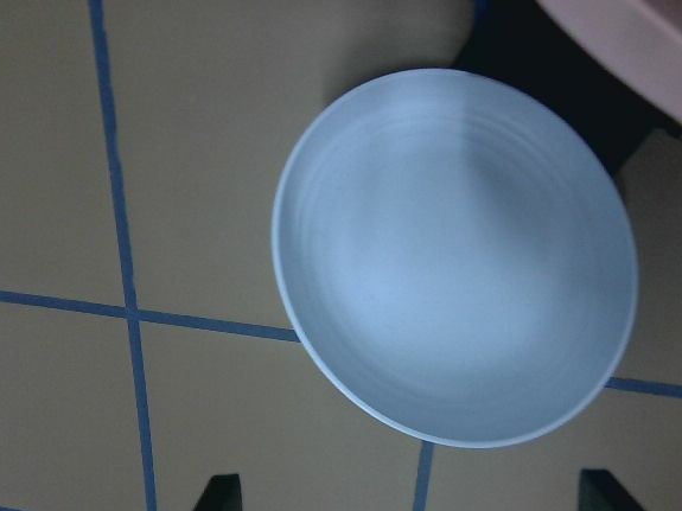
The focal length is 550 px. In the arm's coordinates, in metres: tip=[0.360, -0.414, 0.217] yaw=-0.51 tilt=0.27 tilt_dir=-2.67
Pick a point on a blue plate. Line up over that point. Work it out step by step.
Blue plate: at (454, 255)
Going straight down, the gripper lands at: (433, 268)
Offset right in the picture: about 0.013 m
Offset up in the picture: about 0.008 m
Picture right, in the arm's axes = (cos(yaw), sin(yaw)) = (cos(-0.51), sin(-0.51)) = (0.873, -0.488)
Picture up, in the arm's axes = (-sin(yaw), cos(yaw)) = (0.488, 0.873)
Move = offset right * picture right + offset up * picture up = 0.013 * (0.873, -0.488) + 0.008 * (0.488, 0.873) = (0.015, 0.001) m
New position = tip + move = (0.360, -0.414) + (0.015, 0.001) = (0.375, -0.413) m
Length of the move = sqrt(0.015^2 + 0.001^2) = 0.015 m
Already lined up (within 0.02 m)? 0.015 < 0.02, so yes
